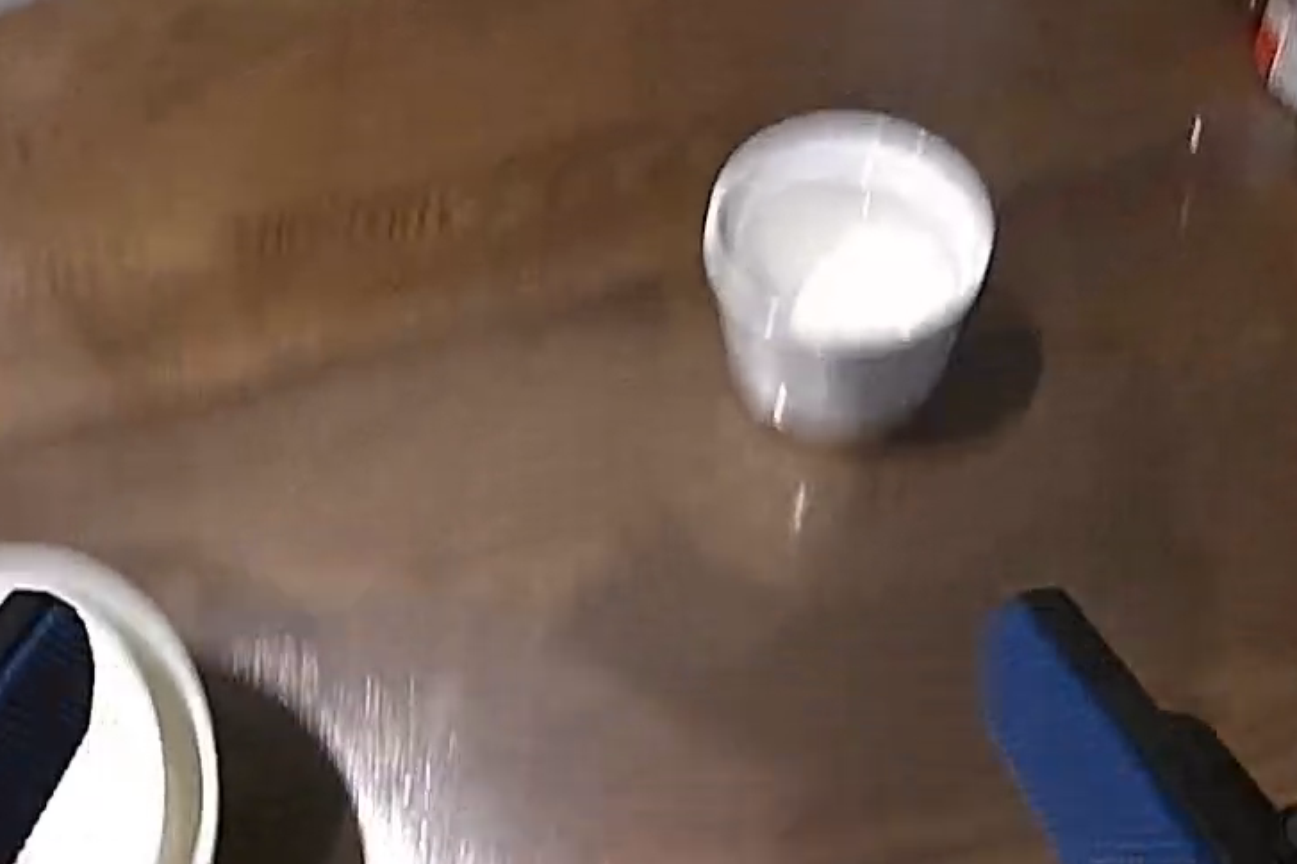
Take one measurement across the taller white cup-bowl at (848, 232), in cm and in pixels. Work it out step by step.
True size ≈ 10.5 cm
Edges: (765, 422), (899, 120)
Size in the image = √((899 - 765)² + (422 - 120)²) = 330 px
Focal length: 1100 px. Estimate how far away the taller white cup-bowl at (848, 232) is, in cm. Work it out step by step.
Depth = focal length · true size / size in the image = 1100 · 10.5 / 330 = 35.0 cm
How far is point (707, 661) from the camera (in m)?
0.30
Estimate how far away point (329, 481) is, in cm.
35.6
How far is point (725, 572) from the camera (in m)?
0.32
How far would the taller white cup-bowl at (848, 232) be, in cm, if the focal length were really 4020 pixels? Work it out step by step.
Depth = focal length · true size / size in the image = 4020 · 10.5 / 330 = 127.9 cm
